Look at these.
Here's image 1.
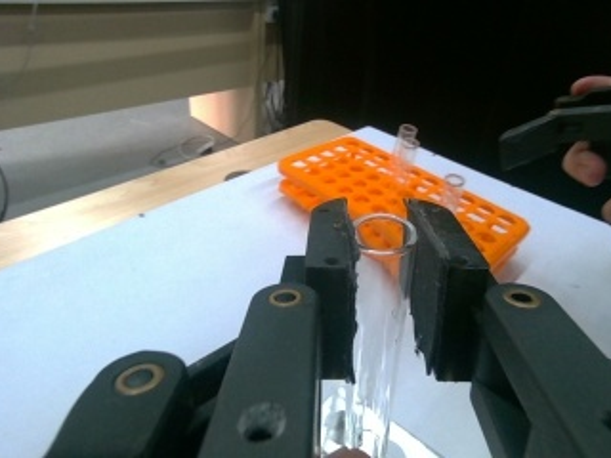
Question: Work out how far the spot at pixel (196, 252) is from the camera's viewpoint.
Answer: 39.5 cm

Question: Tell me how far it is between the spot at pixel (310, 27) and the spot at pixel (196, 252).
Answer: 123.9 cm

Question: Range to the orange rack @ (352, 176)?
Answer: 43.6 cm

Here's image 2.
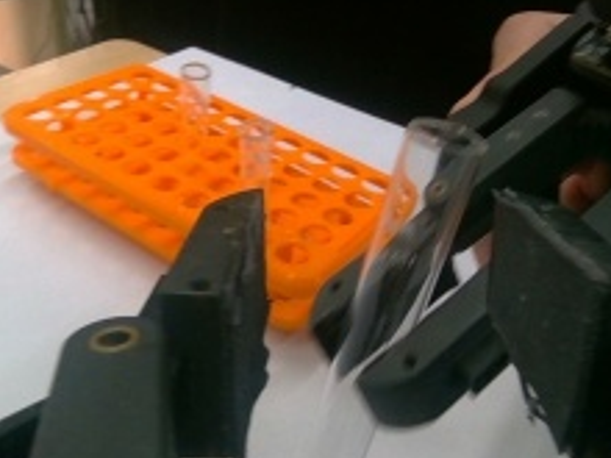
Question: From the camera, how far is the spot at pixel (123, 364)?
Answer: 7.0 cm

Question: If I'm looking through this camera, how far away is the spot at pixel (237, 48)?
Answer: 138.6 cm

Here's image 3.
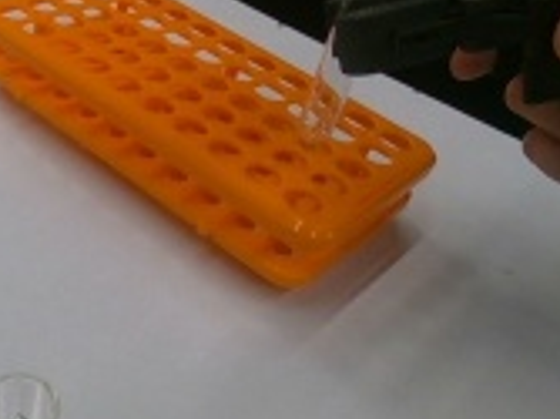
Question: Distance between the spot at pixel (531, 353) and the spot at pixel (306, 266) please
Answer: 11.9 cm

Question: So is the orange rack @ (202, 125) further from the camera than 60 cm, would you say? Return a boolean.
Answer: false

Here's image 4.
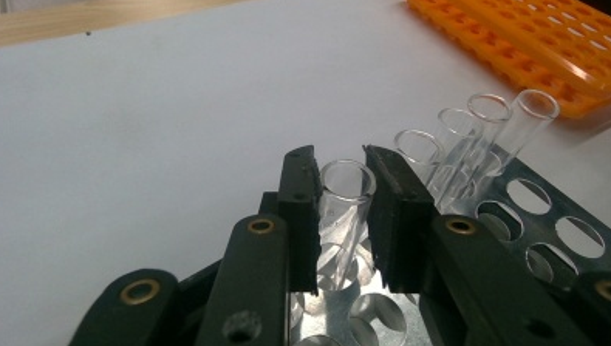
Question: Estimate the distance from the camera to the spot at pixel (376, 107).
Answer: 28.6 cm

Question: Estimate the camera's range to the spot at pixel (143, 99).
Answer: 26.2 cm

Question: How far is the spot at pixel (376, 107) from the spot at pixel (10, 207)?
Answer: 26.2 cm

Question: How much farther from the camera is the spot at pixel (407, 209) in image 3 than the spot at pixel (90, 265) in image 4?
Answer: 26.0 cm

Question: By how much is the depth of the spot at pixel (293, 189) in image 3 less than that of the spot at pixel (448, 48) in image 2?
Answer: 72.7 cm

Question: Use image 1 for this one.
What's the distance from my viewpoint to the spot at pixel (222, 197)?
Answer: 47.6 cm

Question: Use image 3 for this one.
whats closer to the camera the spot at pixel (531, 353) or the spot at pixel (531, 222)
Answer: the spot at pixel (531, 353)

